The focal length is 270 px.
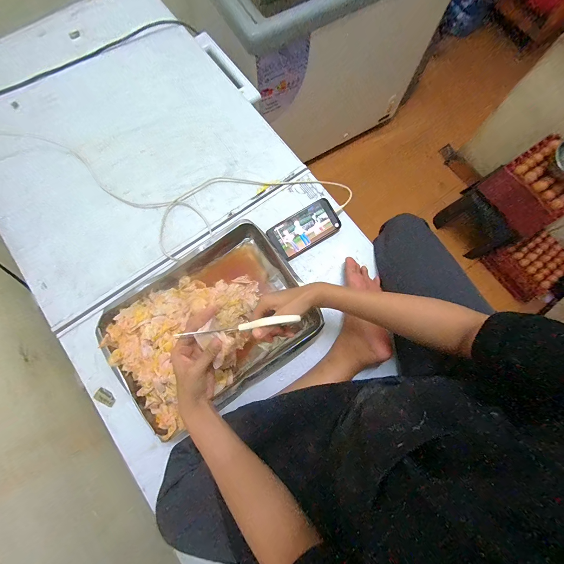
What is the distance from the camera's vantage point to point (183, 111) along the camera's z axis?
28.48 inches

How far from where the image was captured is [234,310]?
556 mm

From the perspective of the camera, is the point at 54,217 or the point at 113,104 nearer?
the point at 54,217

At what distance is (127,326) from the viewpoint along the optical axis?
1.715 ft

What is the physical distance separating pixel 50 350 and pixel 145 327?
320 mm

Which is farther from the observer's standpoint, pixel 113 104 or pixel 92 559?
pixel 113 104

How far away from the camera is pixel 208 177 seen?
2.217ft

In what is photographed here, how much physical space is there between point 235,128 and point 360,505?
0.81 metres

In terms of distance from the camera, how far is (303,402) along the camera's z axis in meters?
0.47

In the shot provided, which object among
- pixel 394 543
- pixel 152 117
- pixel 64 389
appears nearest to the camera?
pixel 394 543

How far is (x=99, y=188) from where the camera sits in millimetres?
659

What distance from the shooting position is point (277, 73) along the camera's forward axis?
100.7cm

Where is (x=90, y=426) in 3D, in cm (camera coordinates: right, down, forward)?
(-42.9, 32.3, 61.2)

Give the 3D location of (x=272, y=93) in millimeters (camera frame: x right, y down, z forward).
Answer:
(-38, -731, 1064)

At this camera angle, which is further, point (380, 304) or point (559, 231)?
point (559, 231)

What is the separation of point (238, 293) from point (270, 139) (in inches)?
16.20

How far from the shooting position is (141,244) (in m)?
0.64

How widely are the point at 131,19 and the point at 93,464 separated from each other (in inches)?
44.98

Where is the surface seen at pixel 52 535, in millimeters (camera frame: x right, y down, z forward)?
(-353, 389, 421)

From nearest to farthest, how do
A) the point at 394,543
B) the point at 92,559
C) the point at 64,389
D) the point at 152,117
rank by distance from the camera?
the point at 394,543 → the point at 92,559 → the point at 64,389 → the point at 152,117

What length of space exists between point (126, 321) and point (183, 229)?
0.24m

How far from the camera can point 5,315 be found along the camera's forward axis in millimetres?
594

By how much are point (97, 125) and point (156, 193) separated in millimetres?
249
